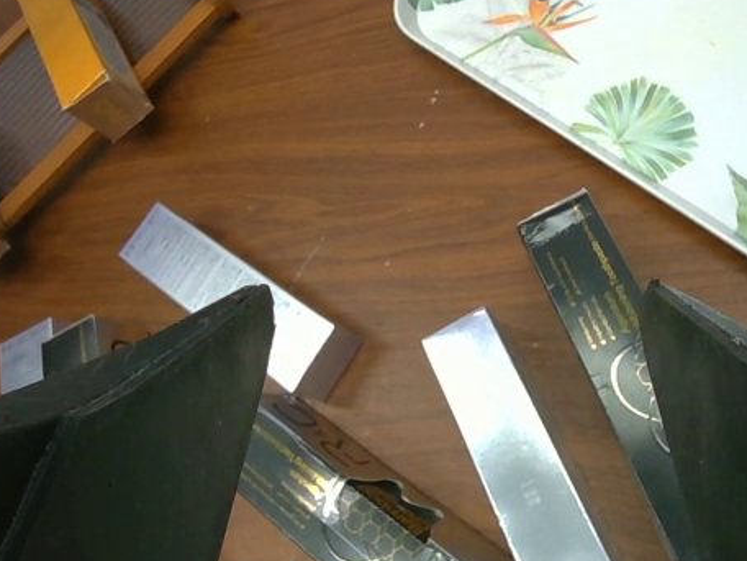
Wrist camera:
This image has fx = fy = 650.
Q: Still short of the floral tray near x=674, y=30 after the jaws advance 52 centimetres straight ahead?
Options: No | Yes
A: No
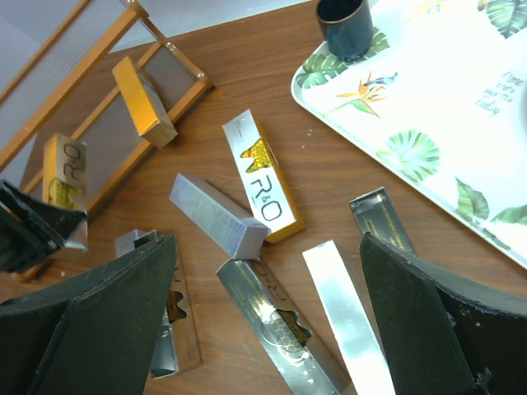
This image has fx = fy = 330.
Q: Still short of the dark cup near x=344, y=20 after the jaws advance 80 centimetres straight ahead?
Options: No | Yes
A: No
